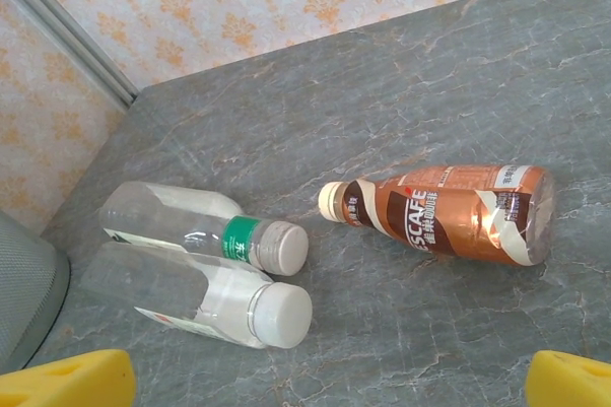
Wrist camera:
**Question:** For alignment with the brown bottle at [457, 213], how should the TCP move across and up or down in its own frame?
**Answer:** 7.4 cm to the right and 2.5 cm down

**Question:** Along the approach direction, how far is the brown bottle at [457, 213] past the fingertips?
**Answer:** 14.0 cm

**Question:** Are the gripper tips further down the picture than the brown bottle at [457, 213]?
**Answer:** yes

